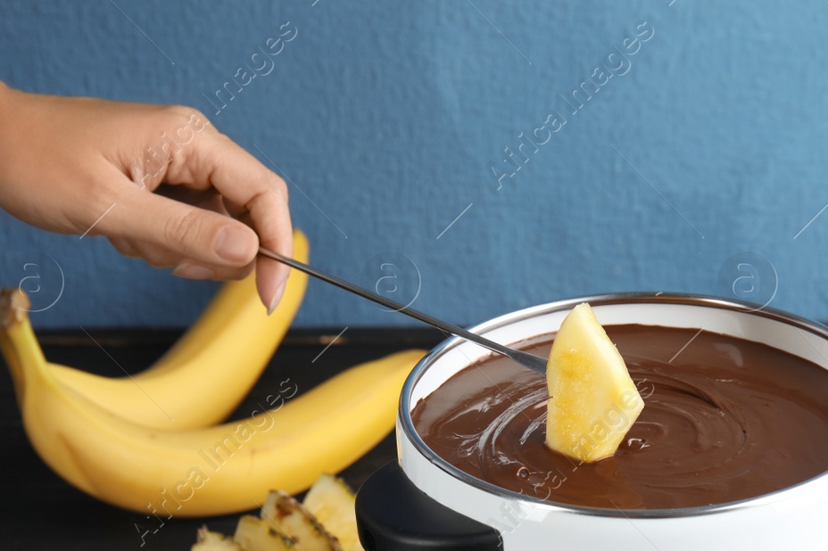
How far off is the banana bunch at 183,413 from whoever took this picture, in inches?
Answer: 40.7 inches.
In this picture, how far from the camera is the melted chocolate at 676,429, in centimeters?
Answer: 66.5 centimeters.
